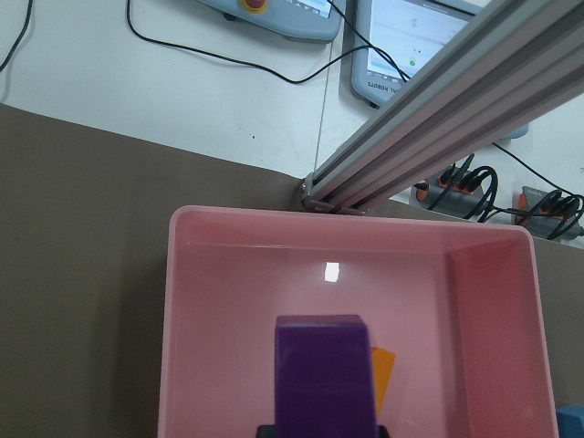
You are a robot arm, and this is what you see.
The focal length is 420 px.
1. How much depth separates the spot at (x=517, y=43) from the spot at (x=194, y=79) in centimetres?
About 37.1 cm.
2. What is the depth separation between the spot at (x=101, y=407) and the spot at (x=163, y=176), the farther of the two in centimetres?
Roughly 5.9 cm.
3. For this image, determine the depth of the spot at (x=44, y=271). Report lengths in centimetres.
36.2 cm.
